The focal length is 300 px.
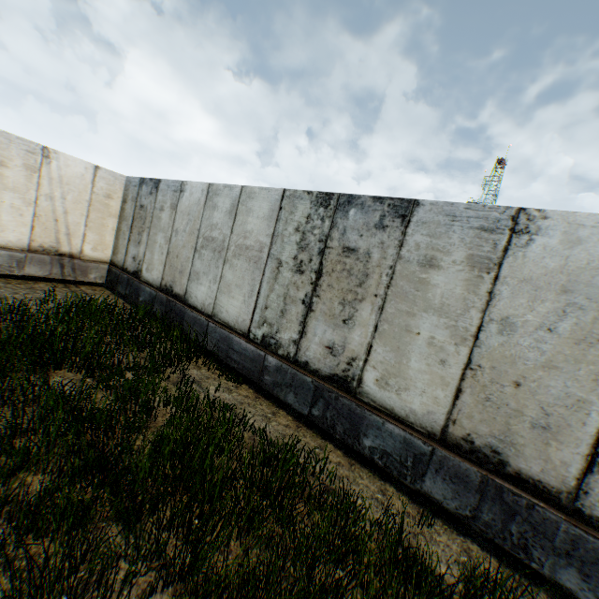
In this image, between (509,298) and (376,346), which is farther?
(376,346)

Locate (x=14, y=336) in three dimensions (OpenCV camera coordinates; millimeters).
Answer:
(-4806, 623, 5051)

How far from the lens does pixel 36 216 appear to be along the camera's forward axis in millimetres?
8414

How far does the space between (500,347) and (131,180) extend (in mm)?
10777

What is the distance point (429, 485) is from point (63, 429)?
14.3 feet

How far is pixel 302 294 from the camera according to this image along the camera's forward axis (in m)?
5.16

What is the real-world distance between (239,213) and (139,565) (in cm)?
555

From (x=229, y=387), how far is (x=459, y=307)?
159 inches

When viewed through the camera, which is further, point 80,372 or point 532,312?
point 80,372

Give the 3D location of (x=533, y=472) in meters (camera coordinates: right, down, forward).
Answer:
(2.47, 1.83, 3.17)

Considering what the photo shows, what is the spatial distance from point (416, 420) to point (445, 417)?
0.36 m

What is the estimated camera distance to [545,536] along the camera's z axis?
9.99ft

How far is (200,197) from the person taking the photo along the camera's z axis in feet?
23.6

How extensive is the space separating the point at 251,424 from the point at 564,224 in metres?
4.50

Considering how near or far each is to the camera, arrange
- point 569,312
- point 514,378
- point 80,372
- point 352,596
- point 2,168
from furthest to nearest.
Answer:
point 2,168 > point 80,372 > point 514,378 > point 569,312 > point 352,596

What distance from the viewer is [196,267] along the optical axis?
7.12 m

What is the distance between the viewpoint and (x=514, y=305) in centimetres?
336

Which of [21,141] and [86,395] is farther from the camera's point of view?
[21,141]

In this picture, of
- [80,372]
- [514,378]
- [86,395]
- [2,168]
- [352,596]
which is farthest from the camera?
[2,168]

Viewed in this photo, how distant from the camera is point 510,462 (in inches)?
129

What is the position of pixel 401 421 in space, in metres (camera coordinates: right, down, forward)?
(1.37, 1.64, 4.01)

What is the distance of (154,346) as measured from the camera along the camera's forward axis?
20.3 ft

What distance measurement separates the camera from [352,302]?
4574mm
